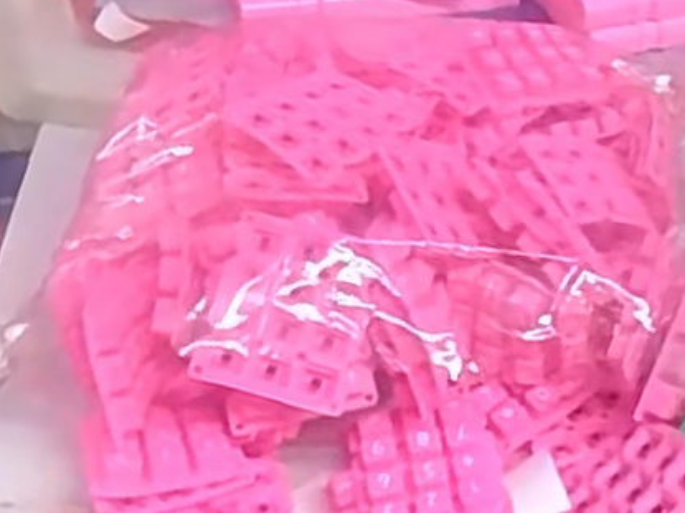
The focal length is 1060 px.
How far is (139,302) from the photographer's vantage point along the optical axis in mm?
386

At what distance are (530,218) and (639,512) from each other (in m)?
0.107

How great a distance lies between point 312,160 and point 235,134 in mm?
35

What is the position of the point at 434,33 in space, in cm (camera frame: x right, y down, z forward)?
(4.1, -9.9, 46.3)

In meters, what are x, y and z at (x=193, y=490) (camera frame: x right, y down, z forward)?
(-0.048, 0.076, 0.368)

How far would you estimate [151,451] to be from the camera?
374 millimetres

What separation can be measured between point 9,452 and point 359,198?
0.159 meters

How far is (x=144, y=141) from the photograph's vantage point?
1.382ft

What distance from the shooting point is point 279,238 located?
0.370 meters

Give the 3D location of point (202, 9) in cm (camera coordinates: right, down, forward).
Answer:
(-7.7, -13.7, 58.8)

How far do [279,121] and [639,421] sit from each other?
170 millimetres

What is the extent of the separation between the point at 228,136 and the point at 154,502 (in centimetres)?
13.0

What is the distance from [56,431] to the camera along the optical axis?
0.418 metres

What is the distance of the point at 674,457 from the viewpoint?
356 millimetres

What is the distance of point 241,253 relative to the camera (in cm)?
37.0

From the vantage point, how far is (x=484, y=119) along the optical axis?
0.447 metres

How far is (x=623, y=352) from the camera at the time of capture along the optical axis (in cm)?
37.7
